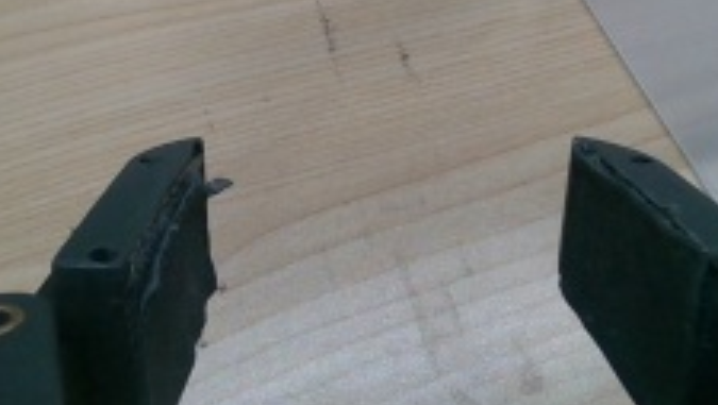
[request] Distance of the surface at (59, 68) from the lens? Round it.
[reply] approximately 22 centimetres
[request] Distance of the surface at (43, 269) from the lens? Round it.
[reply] approximately 19 centimetres
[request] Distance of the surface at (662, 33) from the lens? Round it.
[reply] approximately 19 centimetres
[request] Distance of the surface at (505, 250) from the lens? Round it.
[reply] approximately 19 centimetres
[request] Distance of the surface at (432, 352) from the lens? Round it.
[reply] approximately 18 centimetres
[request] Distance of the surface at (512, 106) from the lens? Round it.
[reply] approximately 21 centimetres
